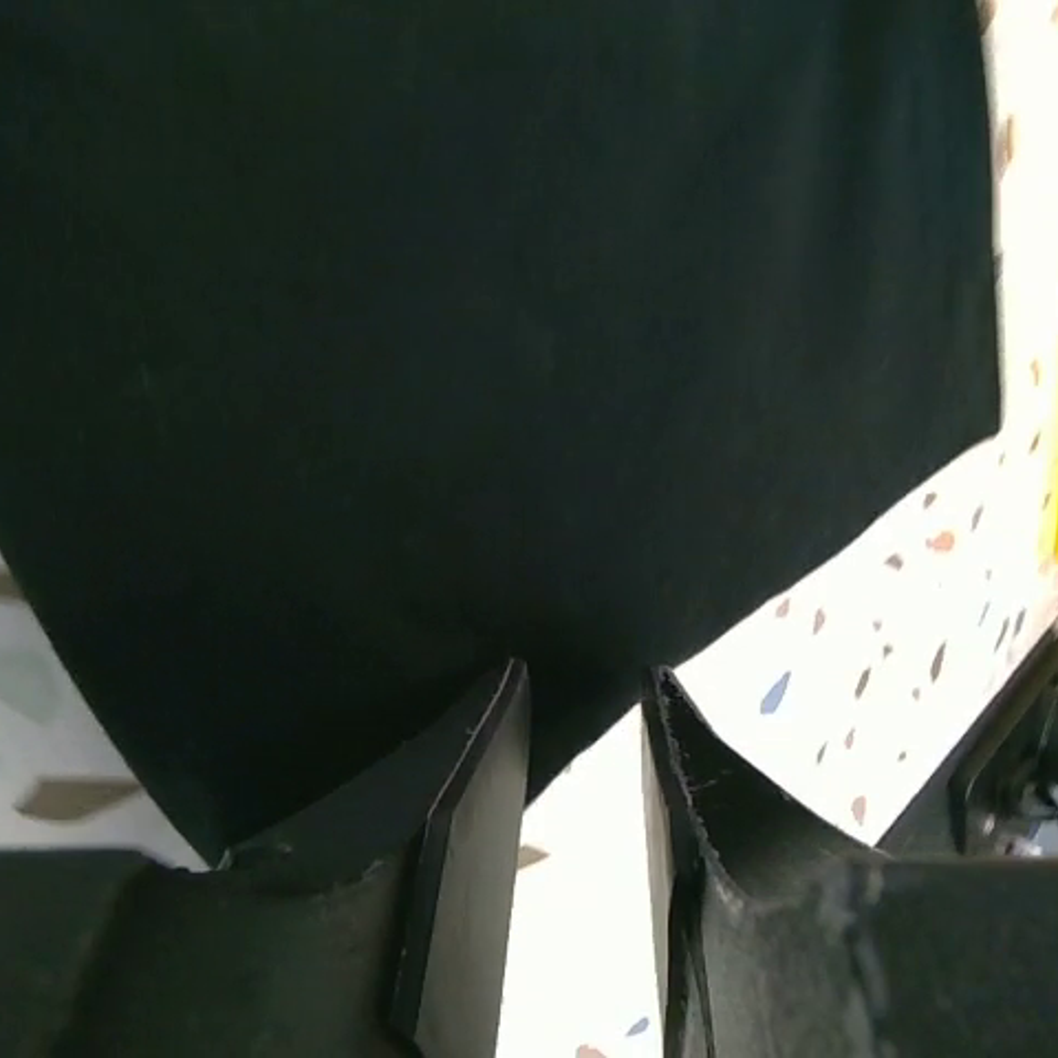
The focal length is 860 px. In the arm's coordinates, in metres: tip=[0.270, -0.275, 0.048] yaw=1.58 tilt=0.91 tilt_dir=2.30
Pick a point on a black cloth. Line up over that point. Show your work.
Black cloth: pixel (378, 347)
Spot straight below the gripper: (501, 638)
Offset right in the image ≈ -0.020 m
Offset up in the image ≈ 0.055 m
Image right, in the arm's axes = (cos(yaw), sin(yaw)) = (cos(1.58), sin(1.58)) = (-0.009, 1.000)
Image up, in the arm's axes = (-sin(yaw), cos(yaw)) = (-1.000, -0.009)
Move = offset right × image right + offset up × image up = -0.020 × (-0.009, 1.000) + 0.055 × (-1.000, -0.009) = (-0.055, -0.020) m
Goal = tip + move = (0.270, -0.275) + (-0.055, -0.020) = (0.215, -0.295) m
Distance to move = √((-0.055)² + (-0.020)²) = 0.059 m
Lined up before the move (within 0.02 m)? 0.059 ≥ 0.02, so no
